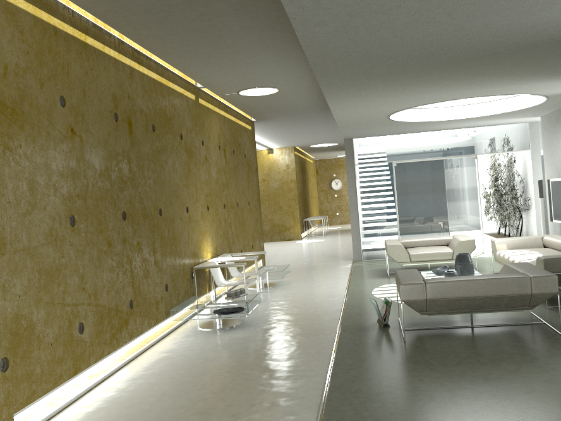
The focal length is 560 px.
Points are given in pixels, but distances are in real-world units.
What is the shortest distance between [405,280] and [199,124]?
433 cm

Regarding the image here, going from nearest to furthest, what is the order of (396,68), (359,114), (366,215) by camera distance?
(396,68), (359,114), (366,215)

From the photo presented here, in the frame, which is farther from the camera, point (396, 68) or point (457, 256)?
point (457, 256)

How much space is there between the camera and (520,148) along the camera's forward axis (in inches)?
462

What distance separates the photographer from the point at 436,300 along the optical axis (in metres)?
5.42

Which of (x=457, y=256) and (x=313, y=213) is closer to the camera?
(x=457, y=256)

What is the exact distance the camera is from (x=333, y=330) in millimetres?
6216

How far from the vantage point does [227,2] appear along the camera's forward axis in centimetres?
503

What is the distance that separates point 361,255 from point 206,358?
7253 millimetres

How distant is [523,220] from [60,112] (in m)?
11.0

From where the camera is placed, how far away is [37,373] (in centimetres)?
411

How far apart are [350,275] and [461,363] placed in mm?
5501

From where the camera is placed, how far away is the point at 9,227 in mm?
3909

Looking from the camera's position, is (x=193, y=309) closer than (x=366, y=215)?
Yes

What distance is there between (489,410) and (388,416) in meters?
0.66

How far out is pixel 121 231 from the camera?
5630 millimetres

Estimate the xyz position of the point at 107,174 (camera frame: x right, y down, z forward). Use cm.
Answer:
(-166, -34, 540)

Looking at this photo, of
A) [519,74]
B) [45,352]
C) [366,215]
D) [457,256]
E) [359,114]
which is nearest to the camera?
[45,352]

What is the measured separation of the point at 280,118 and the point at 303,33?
8.50 meters

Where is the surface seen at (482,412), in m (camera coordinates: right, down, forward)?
(1.32, 1.32, 3.65)

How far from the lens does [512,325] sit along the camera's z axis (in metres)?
5.77

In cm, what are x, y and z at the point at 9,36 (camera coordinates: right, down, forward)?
(-195, -125, 406)

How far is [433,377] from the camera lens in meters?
4.41
